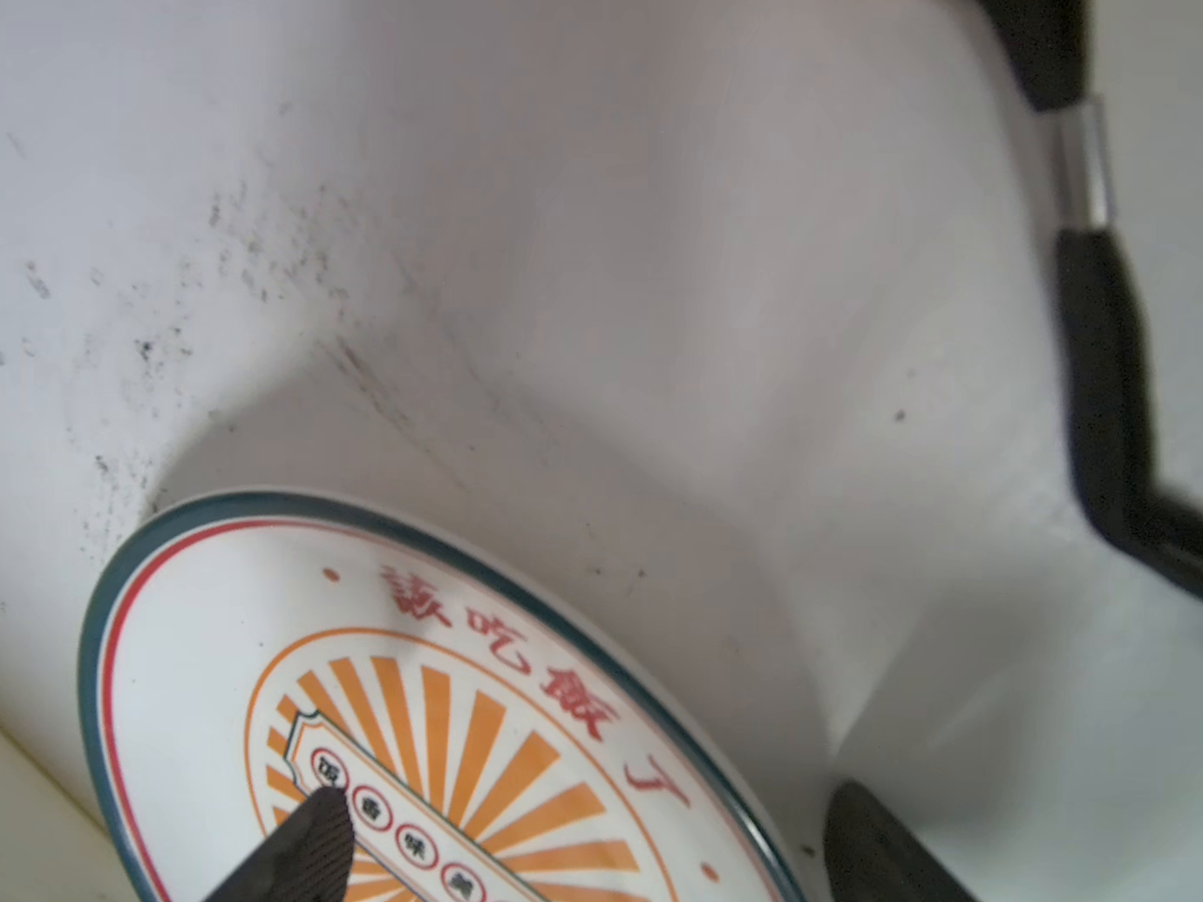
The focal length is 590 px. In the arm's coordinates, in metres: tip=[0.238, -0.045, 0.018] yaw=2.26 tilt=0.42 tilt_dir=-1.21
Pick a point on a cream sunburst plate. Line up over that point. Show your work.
Cream sunburst plate: at (304, 646)
Going straight down, the gripper lands at: (619, 757)
Error right in the image ≈ -0.073 m
Error up in the image ≈ 0.004 m
Image right, in the arm's axes = (cos(yaw), sin(yaw)) = (cos(2.26), sin(2.26)) = (-0.636, 0.772)
Image up, in the arm's axes = (-sin(yaw), cos(yaw)) = (-0.772, -0.636)
Move = error right · image right + error up · image up = -0.073 · (-0.636, 0.772) + 0.004 · (-0.772, -0.636) = (0.043, -0.059) m
Target = tip + move = (0.238, -0.045) + (0.043, -0.059) = (0.281, -0.104) m
Length of the move = √(0.043² + (-0.059)²) = 0.073 m
Already lined up (within 0.02 m)? 0.073 ≥ 0.02, so no
